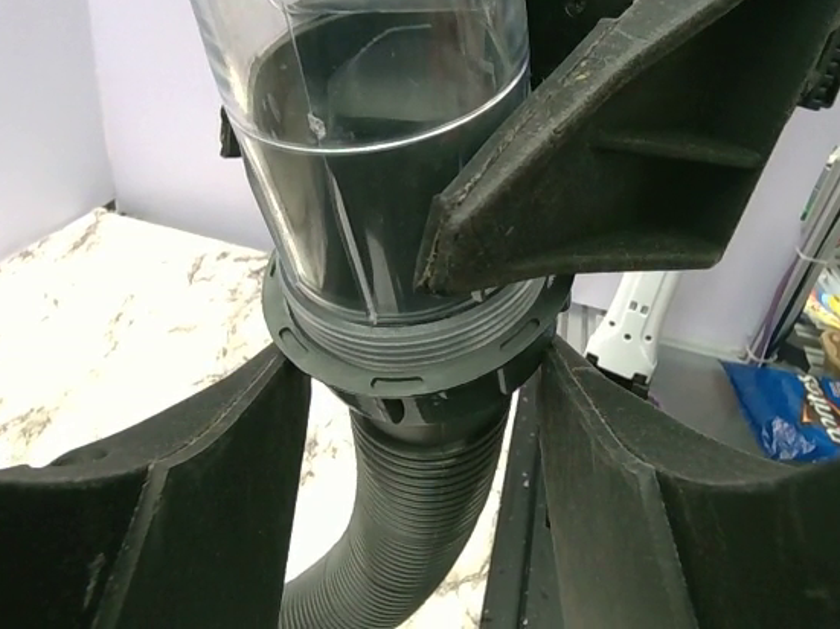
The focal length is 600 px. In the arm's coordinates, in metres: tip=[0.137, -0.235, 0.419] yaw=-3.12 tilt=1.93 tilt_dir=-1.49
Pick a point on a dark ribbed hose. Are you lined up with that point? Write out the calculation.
Dark ribbed hose: pixel (424, 488)
Where the gripper would land if lowered vertically: below the image
Offset right in the image: about 0.002 m
Offset up in the image: about -0.031 m (measured in the arm's xy plane; from this camera angle, the point appears above the landing spot)
Image right, in the arm's axes = (cos(yaw), sin(yaw)) = (cos(-3.12), sin(-3.12)) = (-1.000, -0.022)
Image up, in the arm's axes = (-sin(yaw), cos(yaw)) = (0.022, -1.000)
Move = offset right * image right + offset up * image up = 0.002 * (-1.000, -0.022) + (-0.031) * (0.022, -1.000) = (-0.003, 0.031) m
Goal = tip + move = (0.137, -0.235) + (-0.003, 0.031) = (0.134, -0.204) m
Distance to move = sqrt((-0.003)^2 + 0.031^2) = 0.031 m
Lined up (within 0.02 m)? 0.031 >= 0.02, so no
